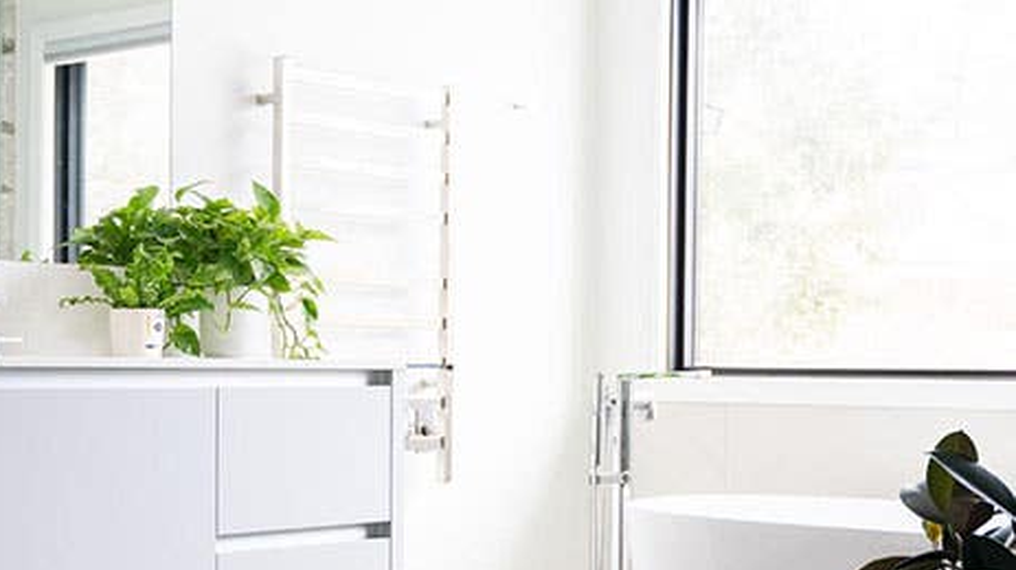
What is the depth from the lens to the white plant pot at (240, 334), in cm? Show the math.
Edges: (199, 334), (273, 334)
Real size across the line of sight ≈ 16.5 cm
Size in the image = 273 - 199 = 74 px
Focal length ≈ 1940 px
Distance from the camera = focal length * real size / size in the image = 1940 * 16.5 / 74 = 432.6 cm
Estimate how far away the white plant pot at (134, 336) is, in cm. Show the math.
Edges: (108, 333), (166, 333)
Real size across the line of sight ≈ 12.1 cm
Size in the image = 166 - 108 = 58 px
Distance from the camera = focal length * real size / size in the image = 1940 * 12.1 / 58 = 404.7 cm
